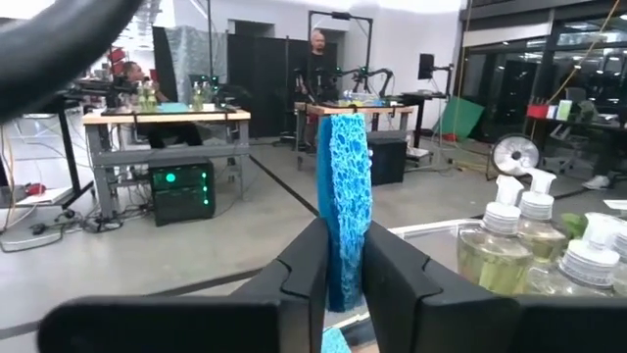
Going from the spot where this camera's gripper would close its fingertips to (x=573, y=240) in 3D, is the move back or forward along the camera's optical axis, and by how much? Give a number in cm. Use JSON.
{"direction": "forward", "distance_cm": 11.0}

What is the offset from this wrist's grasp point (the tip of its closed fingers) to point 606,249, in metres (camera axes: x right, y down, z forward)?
(0.181, 0.027, 0.096)

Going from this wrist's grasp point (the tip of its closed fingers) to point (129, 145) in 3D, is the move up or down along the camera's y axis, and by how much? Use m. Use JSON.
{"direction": "up", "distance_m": 0.297}

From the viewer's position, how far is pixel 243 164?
3129 mm

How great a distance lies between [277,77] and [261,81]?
281 mm

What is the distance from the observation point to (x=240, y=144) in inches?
117.21

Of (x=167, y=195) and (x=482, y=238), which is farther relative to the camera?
(x=167, y=195)

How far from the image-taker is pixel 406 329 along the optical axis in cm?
6.5

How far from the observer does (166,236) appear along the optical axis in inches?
90.55

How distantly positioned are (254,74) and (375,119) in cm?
193.8

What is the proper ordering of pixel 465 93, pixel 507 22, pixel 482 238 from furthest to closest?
pixel 465 93 → pixel 507 22 → pixel 482 238

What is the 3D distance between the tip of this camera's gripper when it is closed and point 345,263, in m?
0.018

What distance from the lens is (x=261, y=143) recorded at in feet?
17.035

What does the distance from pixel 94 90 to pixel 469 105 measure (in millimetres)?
5105

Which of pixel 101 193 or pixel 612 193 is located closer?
pixel 101 193

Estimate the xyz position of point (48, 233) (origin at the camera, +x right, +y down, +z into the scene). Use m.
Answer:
(-1.931, 0.393, 2.266)

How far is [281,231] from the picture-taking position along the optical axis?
8.095ft

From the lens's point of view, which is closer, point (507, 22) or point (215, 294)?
point (215, 294)

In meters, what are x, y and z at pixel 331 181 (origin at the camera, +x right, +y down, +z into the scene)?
(0.005, 0.001, 0.098)

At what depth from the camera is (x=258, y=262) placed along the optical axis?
6.705 feet

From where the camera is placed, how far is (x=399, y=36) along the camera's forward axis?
16.174 feet

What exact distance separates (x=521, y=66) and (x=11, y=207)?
604.7 centimetres

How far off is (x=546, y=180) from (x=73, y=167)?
11.351 ft

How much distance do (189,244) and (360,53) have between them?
12.814ft

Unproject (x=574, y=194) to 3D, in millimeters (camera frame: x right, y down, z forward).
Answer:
(2815, 164, 3408)

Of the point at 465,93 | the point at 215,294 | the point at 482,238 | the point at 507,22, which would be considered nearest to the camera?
the point at 482,238

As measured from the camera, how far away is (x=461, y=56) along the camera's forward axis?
17.115 feet
